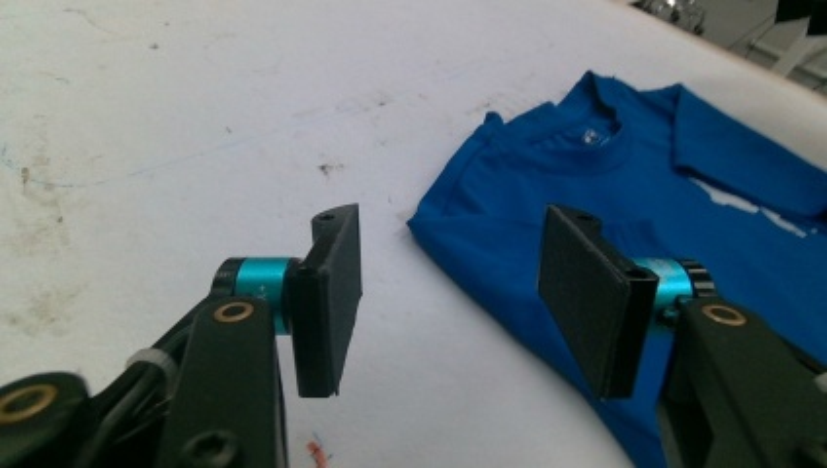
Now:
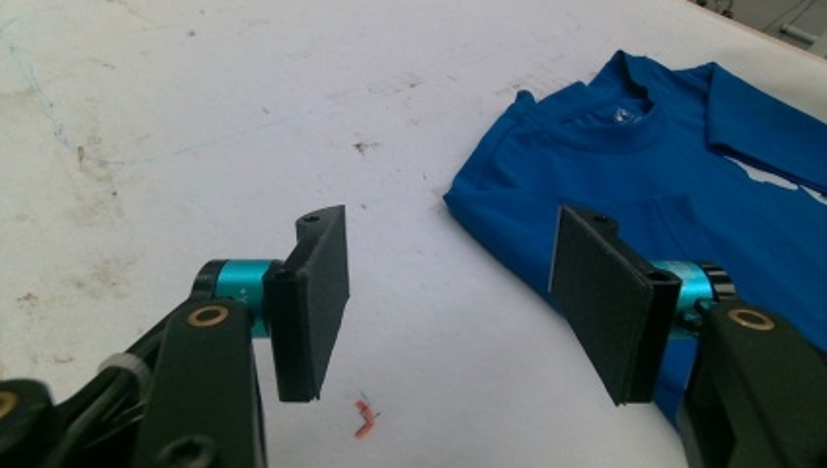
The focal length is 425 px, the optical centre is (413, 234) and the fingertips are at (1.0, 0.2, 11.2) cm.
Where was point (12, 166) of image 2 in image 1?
out of view
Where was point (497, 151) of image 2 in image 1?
[463, 174]
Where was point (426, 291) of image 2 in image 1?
[386, 322]
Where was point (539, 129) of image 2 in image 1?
[506, 151]
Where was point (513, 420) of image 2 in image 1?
[470, 459]
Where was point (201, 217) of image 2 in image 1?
[154, 244]
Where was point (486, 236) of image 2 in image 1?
[450, 264]
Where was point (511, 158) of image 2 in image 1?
[478, 182]
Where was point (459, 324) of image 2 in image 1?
[419, 357]
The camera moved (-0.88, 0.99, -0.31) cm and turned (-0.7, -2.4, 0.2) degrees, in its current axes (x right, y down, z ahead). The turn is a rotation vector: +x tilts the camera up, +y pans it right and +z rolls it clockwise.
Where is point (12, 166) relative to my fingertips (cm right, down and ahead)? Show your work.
In image 1: out of view, so can't triangulate
Estimated depth ≈ 18.0 cm
Right of the camera ≈ -17.2 cm
Down from the camera ≈ -2.9 cm
Offset = (right, down, depth) - fingertips = (-17.2, -2.9, 18.0) - (1.0, 0.2, 11.2) = (-18.2, -3.1, 6.8) cm
Between the fingers? no
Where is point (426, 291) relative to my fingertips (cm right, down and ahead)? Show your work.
In image 1: (386, 322)
Lens distortion: small
Without the rotation = (386, 322) rotated by (0.7, 2.4, -0.2) degrees = (404, 317)
Disparity in y = 317 - 291 = 26 px
Pixels from centre = 317 - 234 = 83 px
Depth = (focal length * move down - pixels from centre * move ahead) / disparity = (425 * 0.99 - 83 * (-0.31)) / 26 = (420.75 - (-25.73)) / 26 = 446.48 / 26 = 17.2 cm
Right of the camera = (x - centre x) * depth / focal length = (426 - 413) * 17.2 / 425 = 0.5 cm
Down from the camera = (y - centre y) * depth / focal length = (291 - 234) * 17.2 / 425 = 2.3 cm
Offset = (right, down, depth) - fingertips = (0.5, 2.3, 17.2) - (1.0, 0.2, 11.2) = (-0.5, 2.1, 6.0) cm
Between the fingers? no
